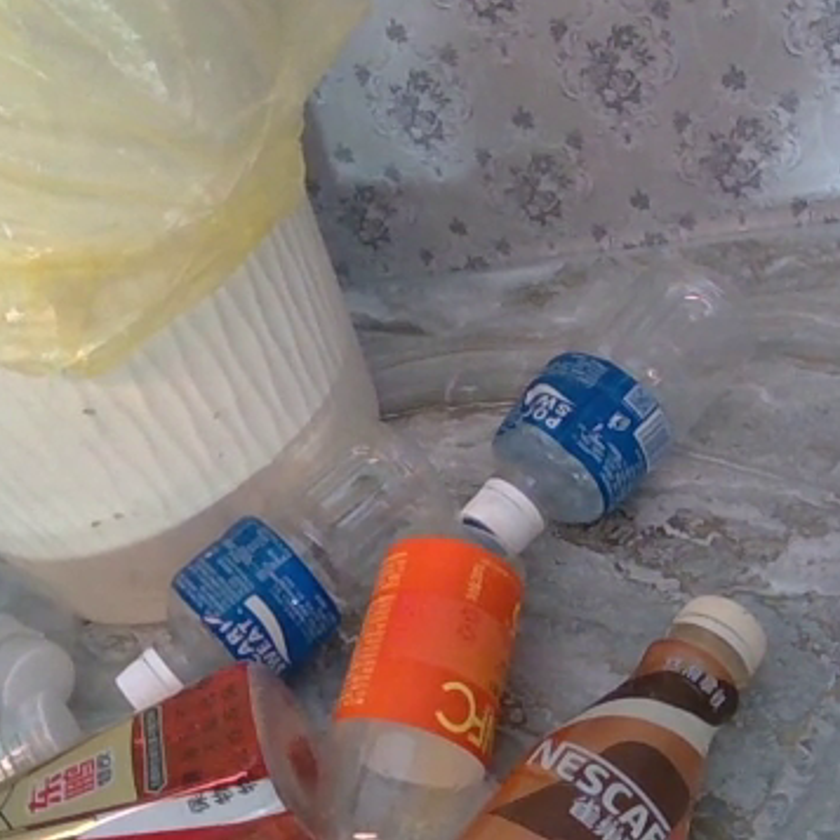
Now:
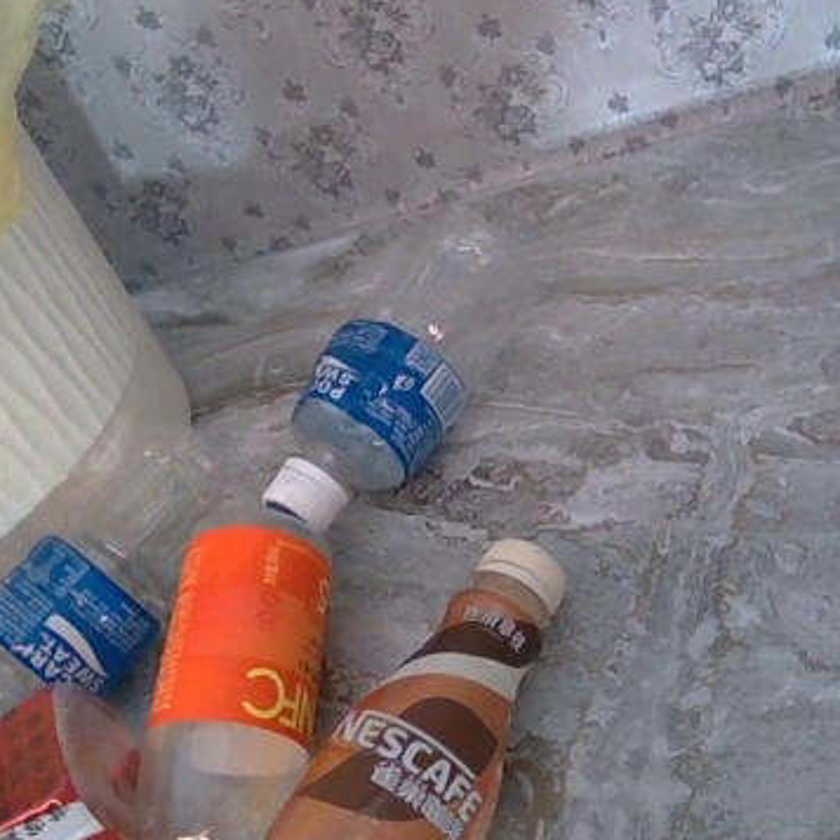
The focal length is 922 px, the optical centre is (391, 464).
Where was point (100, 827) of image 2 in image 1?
[282, 808]
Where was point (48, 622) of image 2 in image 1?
[247, 602]
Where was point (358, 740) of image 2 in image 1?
[557, 770]
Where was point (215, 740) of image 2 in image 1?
[402, 744]
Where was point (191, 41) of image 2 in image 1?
[433, 58]
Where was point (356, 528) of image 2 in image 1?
[541, 557]
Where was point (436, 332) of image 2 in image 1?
[654, 377]
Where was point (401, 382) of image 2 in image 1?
[616, 421]
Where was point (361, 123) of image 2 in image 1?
[583, 157]
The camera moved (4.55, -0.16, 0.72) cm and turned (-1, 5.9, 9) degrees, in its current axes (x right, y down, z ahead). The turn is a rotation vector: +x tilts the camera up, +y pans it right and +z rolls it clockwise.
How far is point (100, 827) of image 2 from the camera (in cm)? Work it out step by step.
In image 1: (282, 808)
Lens distortion: small
With the camera's turn undone = (282, 808) rotated by (1, -5.9, -9) degrees = (240, 815)
Disparity in x = 240 - 100 = 140 px
Pixels from centre = 240 - 391 = -151 px
Depth = (focal length * move right - pixels from centre * move ahead) / disparity = (922 * 4.55 - (-151) * 0.72) / 140 = (4195.1 - (-108.72)) / 140 = 4303.82 / 140 = 30.7 cm
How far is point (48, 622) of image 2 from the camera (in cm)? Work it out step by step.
In image 1: (247, 602)
Lens distortion: small
With the camera's turn undone = (247, 602) rotated by (1, -5.9, -9) degrees = (171, 617)
Disparity in x = 171 - 48 = 123 px
Pixels from centre = 171 - 391 = -220 px
Depth = (focal length * move right - pixels from centre * move ahead) / disparity = (922 * 4.55 - (-220) * 0.72) / 123 = (4195.1 - (-158.4)) / 123 = 4353.5 / 123 = 35.4 cm
